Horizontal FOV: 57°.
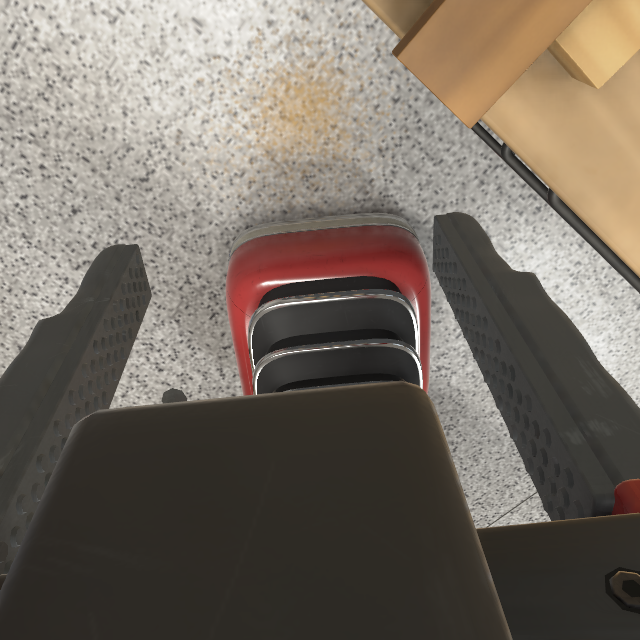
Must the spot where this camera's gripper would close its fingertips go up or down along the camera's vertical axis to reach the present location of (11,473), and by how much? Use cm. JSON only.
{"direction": "down", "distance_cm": 4.2}

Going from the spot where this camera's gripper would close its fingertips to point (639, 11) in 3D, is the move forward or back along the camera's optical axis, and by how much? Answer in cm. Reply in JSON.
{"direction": "forward", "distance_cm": 16.3}

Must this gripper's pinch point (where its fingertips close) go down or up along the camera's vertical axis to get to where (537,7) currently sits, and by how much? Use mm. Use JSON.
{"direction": "up", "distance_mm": 145}

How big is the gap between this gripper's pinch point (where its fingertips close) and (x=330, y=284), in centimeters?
103.5

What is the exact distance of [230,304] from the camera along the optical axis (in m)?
1.26

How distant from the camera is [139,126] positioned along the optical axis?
1.26 m

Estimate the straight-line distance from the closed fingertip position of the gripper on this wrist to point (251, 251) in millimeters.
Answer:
1102

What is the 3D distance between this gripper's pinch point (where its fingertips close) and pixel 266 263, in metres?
1.06

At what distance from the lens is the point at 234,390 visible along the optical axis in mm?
1647

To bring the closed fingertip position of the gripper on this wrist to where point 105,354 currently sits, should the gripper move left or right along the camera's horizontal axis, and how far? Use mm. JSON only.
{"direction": "left", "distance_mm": 38}

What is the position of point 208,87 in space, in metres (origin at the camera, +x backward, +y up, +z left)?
(-1.222, 0.479, 0.230)

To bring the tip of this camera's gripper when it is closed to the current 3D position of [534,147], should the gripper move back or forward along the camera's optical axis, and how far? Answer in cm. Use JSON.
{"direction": "forward", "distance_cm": 24.0}

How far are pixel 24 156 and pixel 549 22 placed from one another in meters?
1.24

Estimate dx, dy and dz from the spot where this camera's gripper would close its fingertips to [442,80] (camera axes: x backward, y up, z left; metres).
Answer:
(-0.158, 0.114, -0.076)

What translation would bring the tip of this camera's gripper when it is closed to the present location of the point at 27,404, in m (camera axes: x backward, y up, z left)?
(0.063, -0.033, 0.043)

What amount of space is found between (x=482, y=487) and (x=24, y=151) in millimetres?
1598

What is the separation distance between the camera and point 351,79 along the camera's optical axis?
1.23 m

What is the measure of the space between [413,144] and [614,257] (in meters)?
0.81

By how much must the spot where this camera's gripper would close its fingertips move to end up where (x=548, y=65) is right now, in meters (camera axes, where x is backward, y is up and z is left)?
(-0.212, 0.145, -0.155)

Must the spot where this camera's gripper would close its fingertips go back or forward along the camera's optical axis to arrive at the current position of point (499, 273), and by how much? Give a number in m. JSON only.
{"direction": "back", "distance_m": 0.038}
